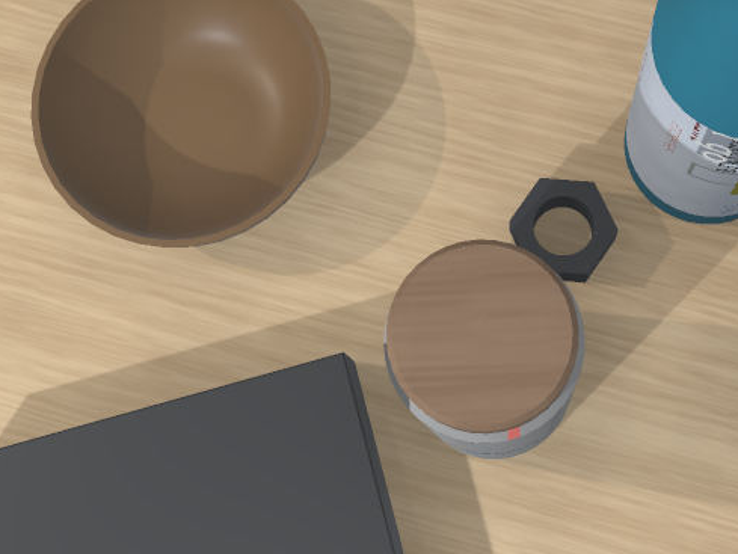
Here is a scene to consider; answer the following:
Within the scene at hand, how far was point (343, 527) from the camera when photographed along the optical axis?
1.710 feet

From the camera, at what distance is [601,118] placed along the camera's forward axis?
57.4cm

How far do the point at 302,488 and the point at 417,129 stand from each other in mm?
162

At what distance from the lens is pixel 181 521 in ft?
1.734

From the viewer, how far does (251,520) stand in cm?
52.6

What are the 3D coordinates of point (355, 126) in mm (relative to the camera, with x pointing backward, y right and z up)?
(-586, -6, 65)

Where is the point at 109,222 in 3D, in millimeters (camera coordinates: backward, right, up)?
(-555, -105, 22)

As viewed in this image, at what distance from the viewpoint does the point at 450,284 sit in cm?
41.9

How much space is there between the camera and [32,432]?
57.9cm

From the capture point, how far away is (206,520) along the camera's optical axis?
1.731ft

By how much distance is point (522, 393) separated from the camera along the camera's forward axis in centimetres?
41.1
